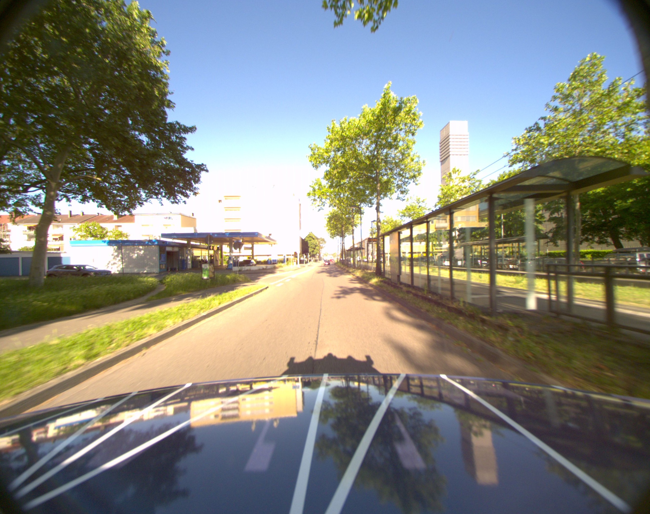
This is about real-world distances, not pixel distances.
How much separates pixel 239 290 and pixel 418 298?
28.0 feet

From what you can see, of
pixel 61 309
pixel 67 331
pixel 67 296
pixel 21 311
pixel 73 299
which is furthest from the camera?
pixel 67 296

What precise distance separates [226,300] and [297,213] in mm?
56873

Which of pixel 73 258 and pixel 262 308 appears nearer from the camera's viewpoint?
pixel 262 308

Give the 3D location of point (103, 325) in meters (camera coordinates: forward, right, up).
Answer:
(5.63, -5.50, -1.63)

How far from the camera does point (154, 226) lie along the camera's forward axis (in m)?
63.3

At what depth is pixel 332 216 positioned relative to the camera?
38460mm

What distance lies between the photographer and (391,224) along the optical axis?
4983cm

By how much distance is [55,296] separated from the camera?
7.63m

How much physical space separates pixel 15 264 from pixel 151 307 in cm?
3778

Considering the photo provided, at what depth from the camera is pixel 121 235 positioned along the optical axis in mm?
52039

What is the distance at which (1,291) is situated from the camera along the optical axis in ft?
30.3

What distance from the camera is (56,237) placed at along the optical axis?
206 feet

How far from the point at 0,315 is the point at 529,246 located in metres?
11.7

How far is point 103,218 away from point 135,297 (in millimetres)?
81057

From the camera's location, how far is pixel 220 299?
849cm

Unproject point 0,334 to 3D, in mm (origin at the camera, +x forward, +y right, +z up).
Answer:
(5097, -7265, -1674)

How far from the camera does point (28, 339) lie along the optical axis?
4.70m

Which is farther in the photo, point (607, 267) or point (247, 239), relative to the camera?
point (247, 239)

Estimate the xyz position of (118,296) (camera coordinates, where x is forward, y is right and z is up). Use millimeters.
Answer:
(8345, -7585, -1329)

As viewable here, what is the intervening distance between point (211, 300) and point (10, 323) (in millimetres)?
4467

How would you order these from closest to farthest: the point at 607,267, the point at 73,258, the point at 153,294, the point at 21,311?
the point at 21,311
the point at 153,294
the point at 607,267
the point at 73,258

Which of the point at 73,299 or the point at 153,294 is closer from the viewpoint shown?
the point at 73,299
